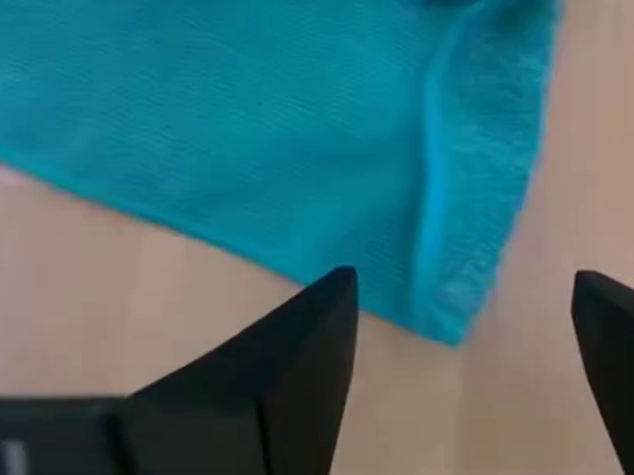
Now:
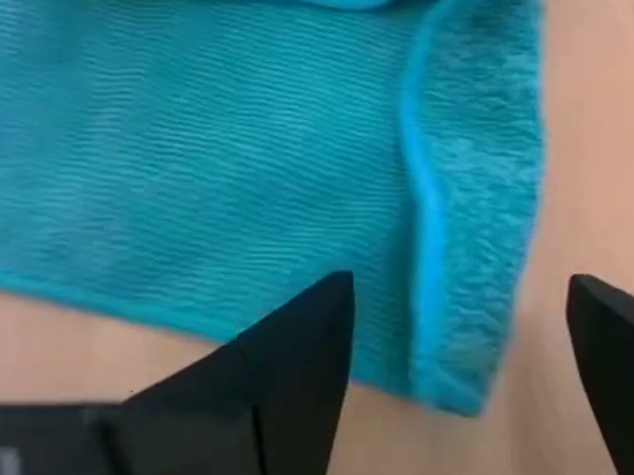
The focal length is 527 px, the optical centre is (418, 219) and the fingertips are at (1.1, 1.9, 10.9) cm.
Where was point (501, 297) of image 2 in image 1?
[486, 257]
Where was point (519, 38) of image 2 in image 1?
[535, 41]
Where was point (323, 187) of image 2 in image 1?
[353, 146]
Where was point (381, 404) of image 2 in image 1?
[383, 328]
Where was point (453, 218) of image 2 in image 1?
[454, 192]
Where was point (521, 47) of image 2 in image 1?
[535, 49]
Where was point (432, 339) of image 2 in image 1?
[428, 285]
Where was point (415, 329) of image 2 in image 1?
[415, 277]
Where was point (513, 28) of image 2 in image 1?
[531, 31]
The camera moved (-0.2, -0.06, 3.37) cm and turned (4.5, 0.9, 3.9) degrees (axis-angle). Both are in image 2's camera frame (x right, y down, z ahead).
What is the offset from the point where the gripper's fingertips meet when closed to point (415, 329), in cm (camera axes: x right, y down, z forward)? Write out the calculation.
Same point in image 1: (415, 277)
Lens distortion: small
With the camera's turn undone = (415, 277) rotated by (-4.5, -0.9, -3.9) degrees = (412, 320)
Parallax in y = 320 - 329 = -9 px, too small to triangulate
Depth by eye ≈ 11.3 cm
Right of the camera = (x - centre x) * depth / focal length = (415 - 418) * 11.3 / 527 = -0.1 cm
Down from the camera = (y - centre y) * depth / focal length = (329 - 219) * 11.3 / 527 = 2.4 cm
From the fingertips = (right, down, depth) - fingertips = (-0.1, 2.4, 11.3) - (1.1, 1.9, 10.9) = (-1.2, 0.5, 0.4) cm
Would the fingertips close on that exact spot? yes
